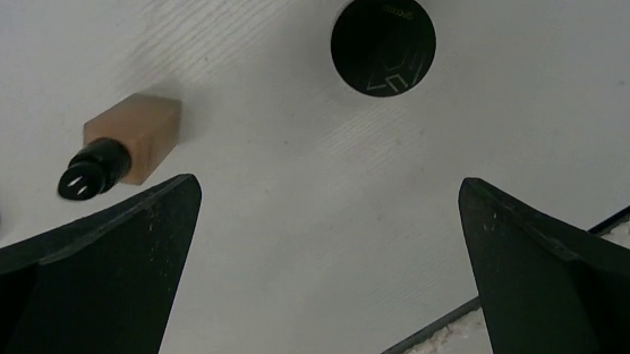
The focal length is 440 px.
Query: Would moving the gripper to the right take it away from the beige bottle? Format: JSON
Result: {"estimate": true}
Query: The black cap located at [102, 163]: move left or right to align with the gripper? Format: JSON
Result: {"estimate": "right"}
